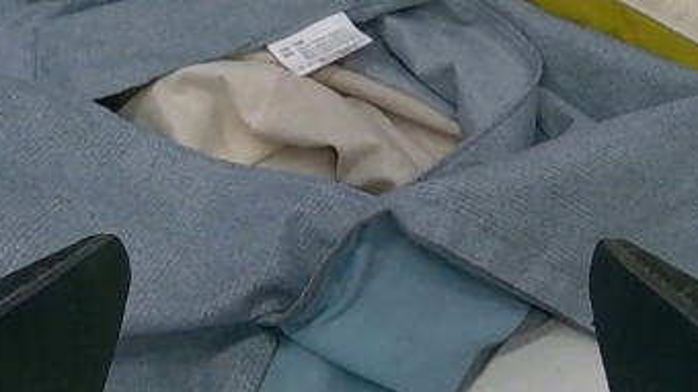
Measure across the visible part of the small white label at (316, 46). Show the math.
True size: about 4.9 cm
Edge pixels: (279, 64), (357, 27)
Size in the image = sqrt((357 - 279)^2 + (64 - 27)^2) = 86 px
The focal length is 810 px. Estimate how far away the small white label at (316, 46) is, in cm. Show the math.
Distance from the camera = focal length * true size / size in the image = 810 * 4.9 / 86 = 46.2 cm
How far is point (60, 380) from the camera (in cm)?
12.0
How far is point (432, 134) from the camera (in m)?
0.434
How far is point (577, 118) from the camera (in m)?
0.425
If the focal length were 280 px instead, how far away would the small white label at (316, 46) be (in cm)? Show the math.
Distance from the camera = focal length * true size / size in the image = 280 * 4.9 / 86 = 16.0 cm
